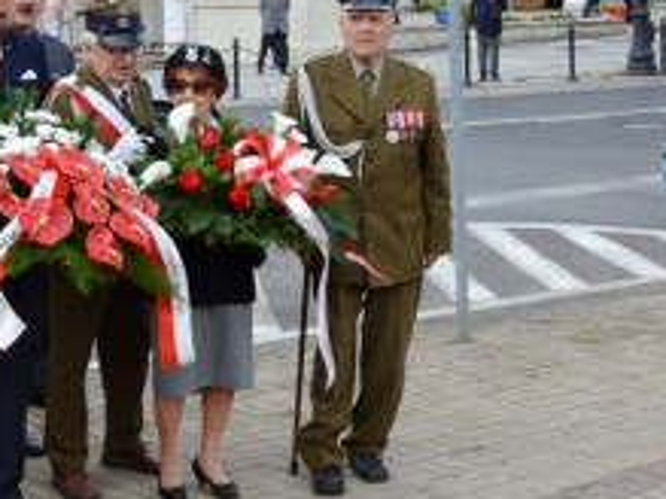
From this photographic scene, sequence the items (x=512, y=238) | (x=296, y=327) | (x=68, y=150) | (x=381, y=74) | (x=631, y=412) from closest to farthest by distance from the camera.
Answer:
(x=68, y=150) → (x=381, y=74) → (x=631, y=412) → (x=296, y=327) → (x=512, y=238)

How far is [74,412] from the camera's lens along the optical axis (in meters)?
7.53

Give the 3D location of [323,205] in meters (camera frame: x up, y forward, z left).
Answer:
(0.17, 7.23, 0.04)

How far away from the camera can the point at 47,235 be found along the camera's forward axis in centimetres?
639

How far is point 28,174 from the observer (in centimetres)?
641

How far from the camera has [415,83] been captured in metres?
7.72

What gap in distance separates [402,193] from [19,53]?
2.16m

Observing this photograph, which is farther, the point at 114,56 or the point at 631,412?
the point at 631,412

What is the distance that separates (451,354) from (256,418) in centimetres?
194

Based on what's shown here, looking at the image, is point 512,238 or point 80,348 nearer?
point 80,348

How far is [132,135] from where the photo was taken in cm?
742

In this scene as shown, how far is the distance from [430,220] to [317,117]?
0.65m

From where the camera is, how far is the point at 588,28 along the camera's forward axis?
45.7m

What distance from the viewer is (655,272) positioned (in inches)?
546

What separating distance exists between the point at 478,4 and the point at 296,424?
85.8 feet

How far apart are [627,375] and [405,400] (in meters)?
1.33

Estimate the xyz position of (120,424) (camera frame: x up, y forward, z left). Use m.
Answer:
(-0.76, 8.01, 0.92)

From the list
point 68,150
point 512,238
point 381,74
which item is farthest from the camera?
point 512,238

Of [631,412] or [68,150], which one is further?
[631,412]

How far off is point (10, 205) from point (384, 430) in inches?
87.0

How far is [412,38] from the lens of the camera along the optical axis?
138 feet

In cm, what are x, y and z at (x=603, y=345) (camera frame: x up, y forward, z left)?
(-54, 1082, -153)

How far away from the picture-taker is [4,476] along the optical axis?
7.06 m
